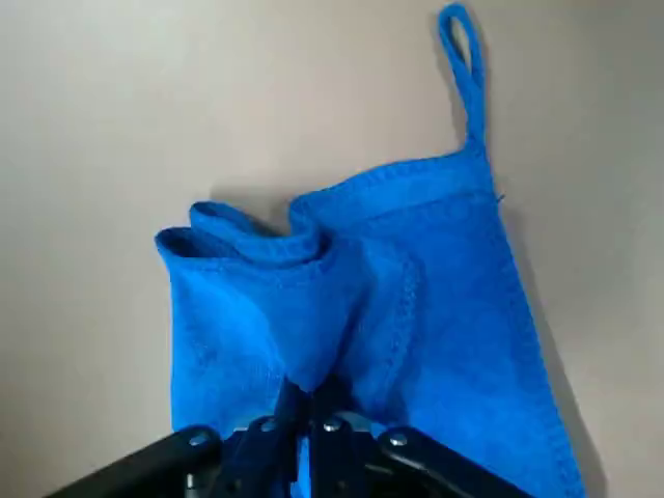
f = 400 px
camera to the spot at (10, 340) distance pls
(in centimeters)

20 cm

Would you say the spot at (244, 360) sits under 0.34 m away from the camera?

Yes

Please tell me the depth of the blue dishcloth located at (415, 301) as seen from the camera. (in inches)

6 in

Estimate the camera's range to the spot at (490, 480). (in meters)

0.09 m

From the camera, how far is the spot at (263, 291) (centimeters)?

15 cm

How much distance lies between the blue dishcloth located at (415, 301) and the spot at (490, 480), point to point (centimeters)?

7 cm

